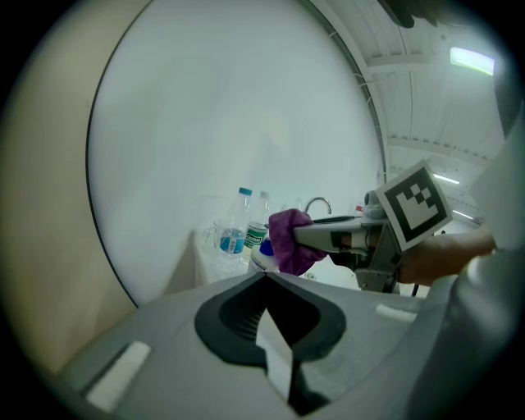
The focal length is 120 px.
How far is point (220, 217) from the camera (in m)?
0.447
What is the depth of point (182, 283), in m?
0.407
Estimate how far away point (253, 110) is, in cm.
40.2
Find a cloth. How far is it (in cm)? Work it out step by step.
Pixel: (289, 239)
Opposite edges: (279, 211), (307, 269)
Apparent size = sqrt((307 - 279)**2 + (269 - 211)**2) = 64 px
Physical size ~ 9.9 cm
Distance = focal length * physical size / apparent size = 120 * 9.9 / 64 = 18.6 cm
